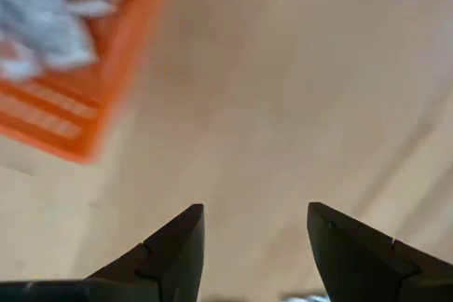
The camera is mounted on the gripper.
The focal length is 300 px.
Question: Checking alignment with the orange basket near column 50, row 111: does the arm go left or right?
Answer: Left.

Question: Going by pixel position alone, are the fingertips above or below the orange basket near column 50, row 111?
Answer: Below.

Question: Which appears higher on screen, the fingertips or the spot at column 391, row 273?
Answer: The fingertips.

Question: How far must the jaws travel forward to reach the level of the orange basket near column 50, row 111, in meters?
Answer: About 0.061 meters.

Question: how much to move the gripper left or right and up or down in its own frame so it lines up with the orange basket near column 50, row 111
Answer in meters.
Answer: Left by 0.103 meters and up by 0.026 meters.

